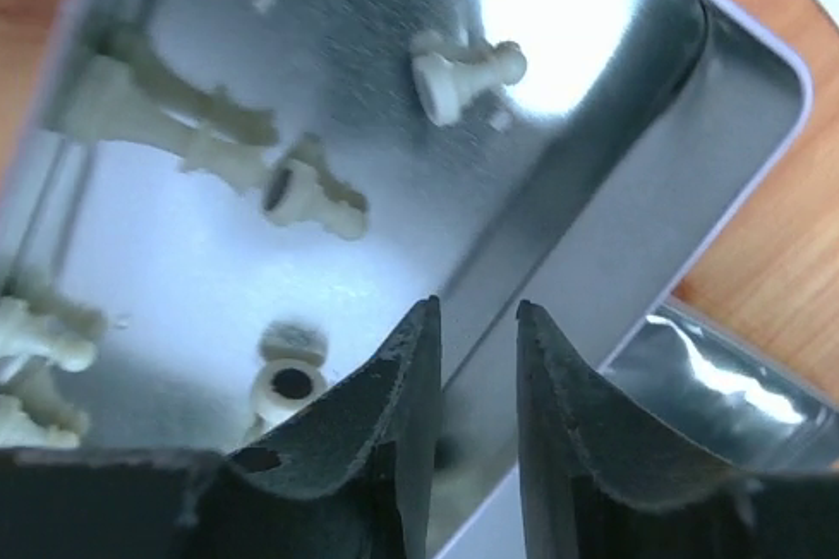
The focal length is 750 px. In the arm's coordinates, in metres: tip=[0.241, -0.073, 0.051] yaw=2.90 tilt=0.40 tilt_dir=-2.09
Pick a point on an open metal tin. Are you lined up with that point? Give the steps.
Open metal tin: pixel (704, 35)
Where the gripper would land: (458, 209)
Gap right in the picture ≈ 0.058 m
Gap up in the picture ≈ 0.044 m
Picture right, in the arm's axes = (cos(yaw), sin(yaw)) = (cos(2.90), sin(2.90)) = (-0.971, 0.239)
Picture up, in the arm's axes = (-sin(yaw), cos(yaw)) = (-0.239, -0.971)
Move = gap right × picture right + gap up × picture up = 0.058 × (-0.971, 0.239) + 0.044 × (-0.239, -0.971) = (-0.067, -0.029) m
Target = tip + move = (0.241, -0.073) + (-0.067, -0.029) = (0.174, -0.102) m
Length of the move = √((-0.067)² + (-0.029)²) = 0.073 m
Lined up (within 0.02 m)? 0.073 ≥ 0.02, so no
